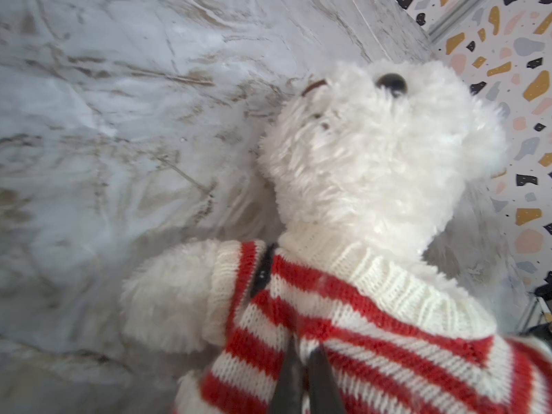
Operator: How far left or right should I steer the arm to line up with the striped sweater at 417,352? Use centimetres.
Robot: right by 3.8cm
